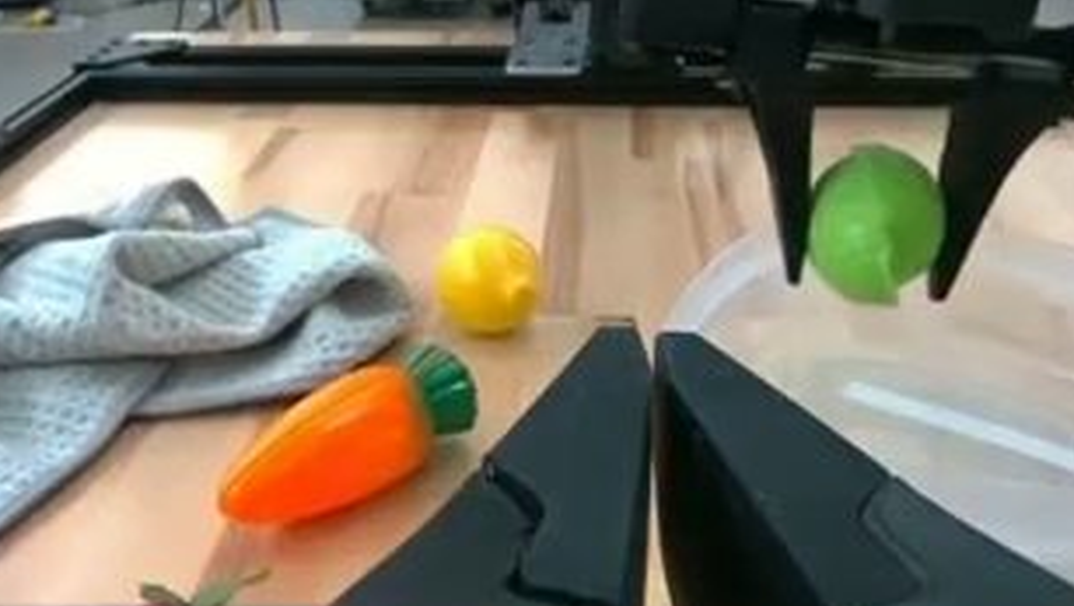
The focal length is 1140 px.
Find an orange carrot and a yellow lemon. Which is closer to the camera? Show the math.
Orange carrot: at (344, 446), depth ≈ 35.8 cm
Yellow lemon: at (491, 267), depth ≈ 45.7 cm
Comparison: 35.8 < 45.7
Closer to the camera: orange carrot
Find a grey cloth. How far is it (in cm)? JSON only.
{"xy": [82, 324], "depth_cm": 42.0}
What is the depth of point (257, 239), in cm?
47.2
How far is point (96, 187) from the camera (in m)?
0.613
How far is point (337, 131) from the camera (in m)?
0.686
